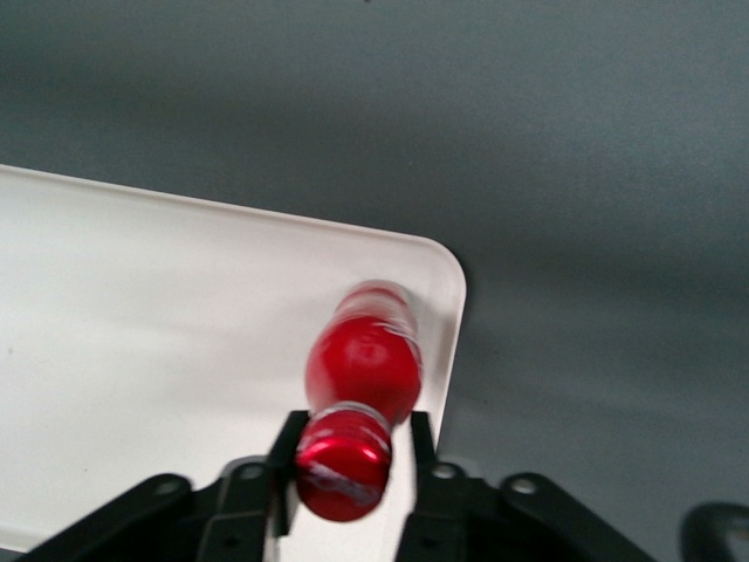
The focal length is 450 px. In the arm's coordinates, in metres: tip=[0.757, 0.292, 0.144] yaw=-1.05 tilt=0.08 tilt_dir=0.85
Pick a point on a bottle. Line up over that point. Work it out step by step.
Bottle: pixel (364, 364)
Spot straight below the gripper: (351, 436)
Gap right in the image ≈ 0.003 m
Gap up in the image ≈ 0.020 m
Image right, in the arm's axes = (cos(yaw), sin(yaw)) = (cos(-1.05), sin(-1.05)) = (0.498, -0.867)
Image up, in the arm's axes = (-sin(yaw), cos(yaw)) = (0.867, 0.498)
Move = gap right * image right + gap up * image up = 0.003 * (0.498, -0.867) + 0.020 * (0.867, 0.498) = (0.019, 0.007) m
Goal = tip + move = (0.757, 0.292) + (0.019, 0.007) = (0.776, 0.299) m
Distance to move = sqrt(0.019^2 + 0.007^2) = 0.02025 m
Lined up already (within 0.02 m)? 0.02025 >= 0.02, so no
